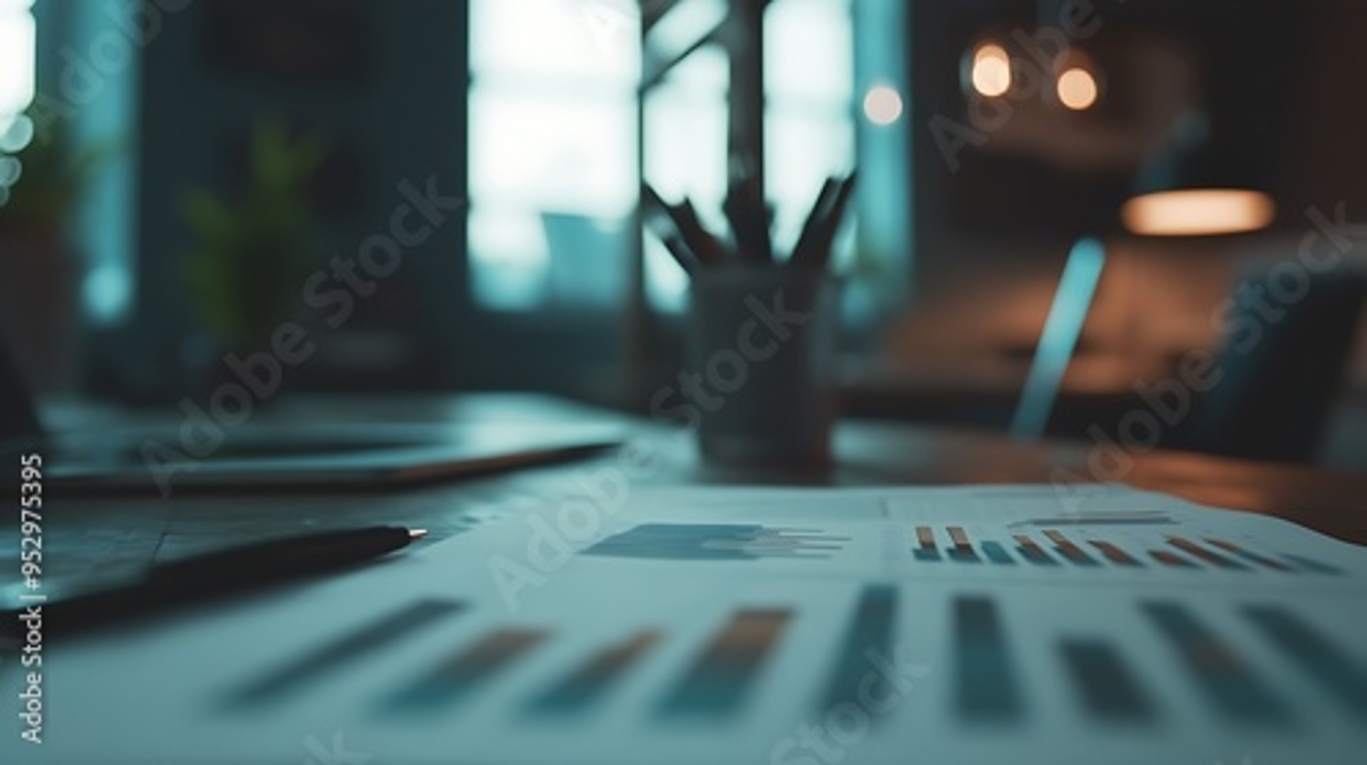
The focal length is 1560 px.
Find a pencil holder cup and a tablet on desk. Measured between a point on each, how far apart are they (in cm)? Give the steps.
Pencil holder cup: pixel (764, 364), depth ~ 74.8 cm
Tablet on desk: pixel (310, 457), depth ~ 68.9 cm
Offset across the image ~ 20.8 cm
Depth offset = 74.8 - 68.9 = 5.9 cm
Distance = sqrt(offset across the image**2 + depth offset**2) = sqrt(20.8**2 + 5.9**2) = 21.6 cm
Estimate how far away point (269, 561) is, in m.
0.452
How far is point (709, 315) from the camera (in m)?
0.755
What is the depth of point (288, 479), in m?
0.624
